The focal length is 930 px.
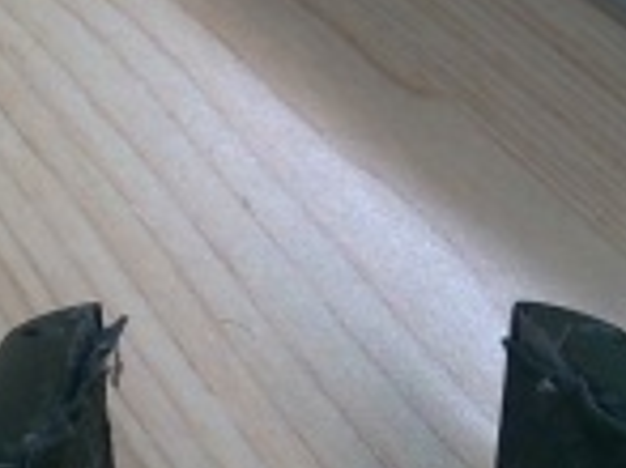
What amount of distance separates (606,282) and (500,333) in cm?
1.7

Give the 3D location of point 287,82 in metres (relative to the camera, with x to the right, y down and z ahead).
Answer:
(-0.005, -0.026, 0.162)

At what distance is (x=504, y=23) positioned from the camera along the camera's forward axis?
0.160 metres

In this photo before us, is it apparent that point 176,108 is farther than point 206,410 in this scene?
Yes

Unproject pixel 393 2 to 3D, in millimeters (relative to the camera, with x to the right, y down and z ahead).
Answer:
(13, -39, 165)

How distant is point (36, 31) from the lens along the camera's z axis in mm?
175

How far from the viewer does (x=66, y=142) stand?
0.541 ft

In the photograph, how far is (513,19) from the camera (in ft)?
0.525

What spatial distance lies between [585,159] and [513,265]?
0.020m

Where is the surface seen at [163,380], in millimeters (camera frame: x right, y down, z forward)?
(-24, 23, 145)

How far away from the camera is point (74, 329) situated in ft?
0.302

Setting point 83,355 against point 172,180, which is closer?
point 83,355

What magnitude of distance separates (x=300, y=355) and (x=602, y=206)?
51mm

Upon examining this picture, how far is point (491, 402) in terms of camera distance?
0.136 meters

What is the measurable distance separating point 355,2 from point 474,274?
54 millimetres

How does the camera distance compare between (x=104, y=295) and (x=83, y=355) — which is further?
(x=104, y=295)

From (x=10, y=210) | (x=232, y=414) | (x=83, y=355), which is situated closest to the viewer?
(x=83, y=355)

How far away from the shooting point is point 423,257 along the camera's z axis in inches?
5.77

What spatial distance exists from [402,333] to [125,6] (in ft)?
0.268

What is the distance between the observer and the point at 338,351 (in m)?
0.143

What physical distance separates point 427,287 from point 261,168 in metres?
0.035

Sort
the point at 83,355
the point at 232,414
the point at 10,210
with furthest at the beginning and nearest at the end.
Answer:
the point at 10,210
the point at 232,414
the point at 83,355

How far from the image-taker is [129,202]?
15.8cm
